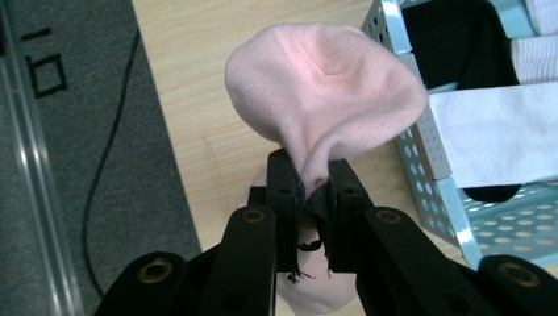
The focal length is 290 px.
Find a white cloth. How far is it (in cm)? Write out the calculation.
Pixel: (496, 121)
Opposite edges: (493, 88), (501, 183)
Size in the image = √((501 - 493)² + (183 - 88)²) = 95 px
Physical size ≈ 7.9 cm
Distance from the camera = focal length × physical size / size in the image = 290 × 7.9 / 95 = 24.1 cm
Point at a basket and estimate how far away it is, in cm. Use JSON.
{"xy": [509, 227], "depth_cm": 21.4}
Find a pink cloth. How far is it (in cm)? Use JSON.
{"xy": [328, 95], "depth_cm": 9.8}
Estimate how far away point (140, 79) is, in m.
0.899
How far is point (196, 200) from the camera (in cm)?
25.8
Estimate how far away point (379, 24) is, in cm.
21.1
